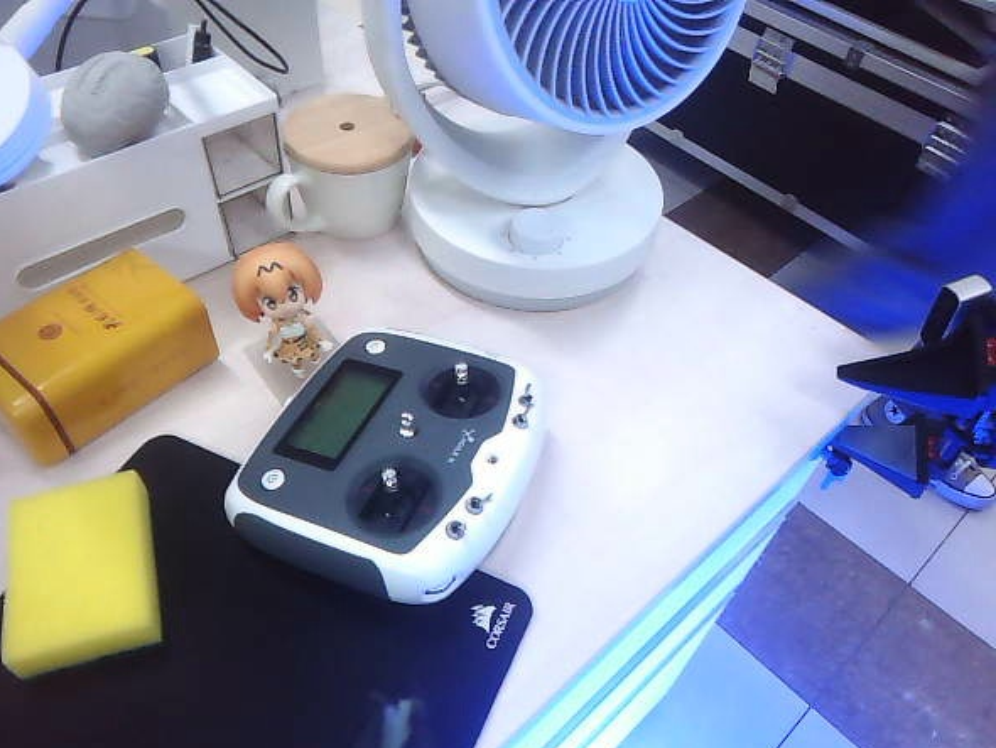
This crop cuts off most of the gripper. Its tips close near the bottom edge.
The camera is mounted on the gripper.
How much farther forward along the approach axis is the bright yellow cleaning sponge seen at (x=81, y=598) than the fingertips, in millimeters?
I'd say 235 millimeters.

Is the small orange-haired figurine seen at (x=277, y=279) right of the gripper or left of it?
I'd say left.

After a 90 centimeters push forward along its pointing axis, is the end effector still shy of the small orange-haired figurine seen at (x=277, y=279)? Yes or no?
no

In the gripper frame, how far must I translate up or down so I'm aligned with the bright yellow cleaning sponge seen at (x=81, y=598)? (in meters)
Go 0.201 meters down.

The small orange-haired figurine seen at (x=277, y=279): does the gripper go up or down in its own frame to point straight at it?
You'd move down.

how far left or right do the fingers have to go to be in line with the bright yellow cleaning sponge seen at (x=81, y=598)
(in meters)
Looks like 0.194 meters to the left.

